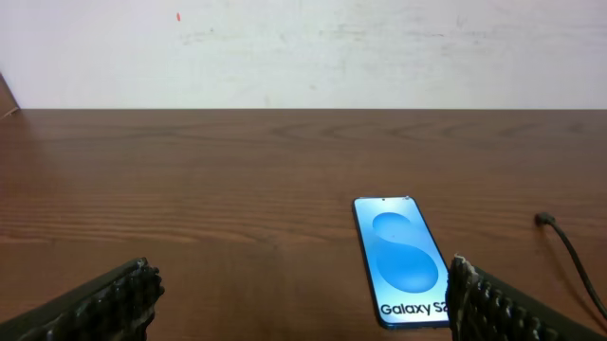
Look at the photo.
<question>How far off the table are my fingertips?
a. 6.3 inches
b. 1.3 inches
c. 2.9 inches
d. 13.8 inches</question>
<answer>a.</answer>
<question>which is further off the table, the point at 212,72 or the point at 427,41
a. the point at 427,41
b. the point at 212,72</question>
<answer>a.</answer>
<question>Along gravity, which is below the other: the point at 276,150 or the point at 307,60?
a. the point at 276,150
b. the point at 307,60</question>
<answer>a.</answer>
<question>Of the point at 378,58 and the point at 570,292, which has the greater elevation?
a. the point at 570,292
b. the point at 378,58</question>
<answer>b.</answer>
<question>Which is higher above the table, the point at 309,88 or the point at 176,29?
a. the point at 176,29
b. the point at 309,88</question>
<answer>a.</answer>
